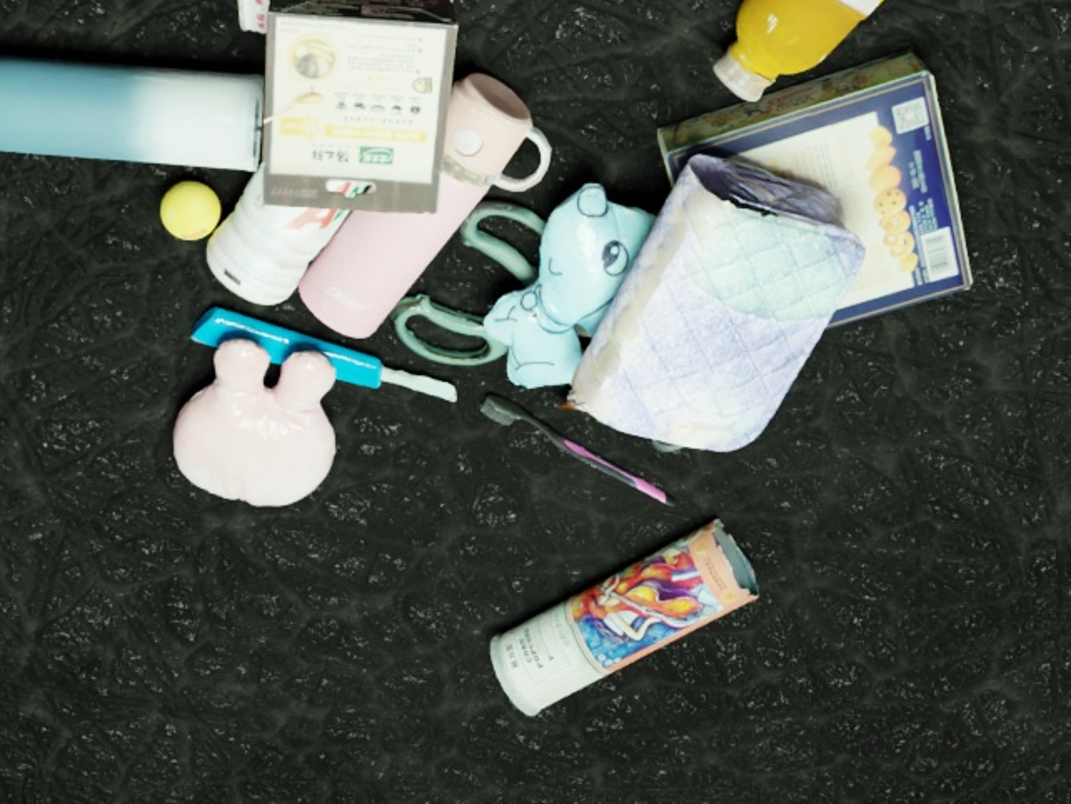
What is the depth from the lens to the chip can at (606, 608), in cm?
123.7
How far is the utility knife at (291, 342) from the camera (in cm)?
112.9
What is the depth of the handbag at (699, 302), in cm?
102.2
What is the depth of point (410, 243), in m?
1.003
